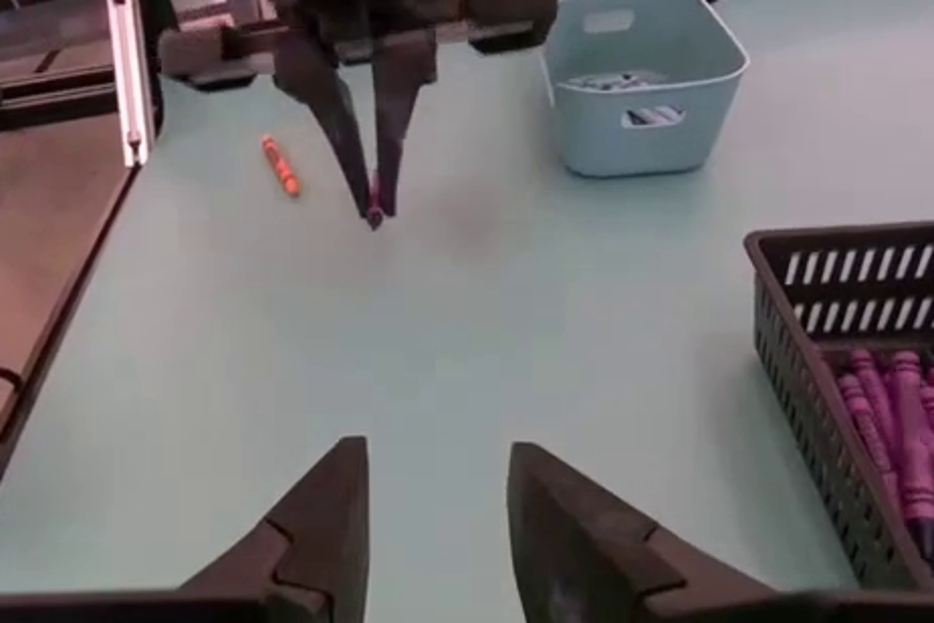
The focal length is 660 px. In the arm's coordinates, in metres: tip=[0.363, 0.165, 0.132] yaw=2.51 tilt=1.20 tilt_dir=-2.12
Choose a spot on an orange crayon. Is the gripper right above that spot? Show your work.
Orange crayon: at (275, 156)
Going straight down, the gripper lands: below the image
Offset right in the image: about -0.109 m
Offset up in the image: about 0.375 m
Image right, in the arm's axes = (cos(yaw), sin(yaw)) = (cos(2.51), sin(2.51)) = (-0.807, 0.590)
Image up, in the arm's axes = (-sin(yaw), cos(yaw)) = (-0.590, -0.807)
Move = offset right * image right + offset up * image up = -0.109 * (-0.807, 0.590) + 0.375 * (-0.590, -0.807) = (-0.133, -0.367) m
Goal = tip + move = (0.363, 0.165) + (-0.133, -0.367) = (0.230, -0.202) m
Length of the move = sqrt((-0.133)^2 + (-0.367)^2) = 0.390 m
Lined up (within 0.02 m)? 0.390 >= 0.02, so no
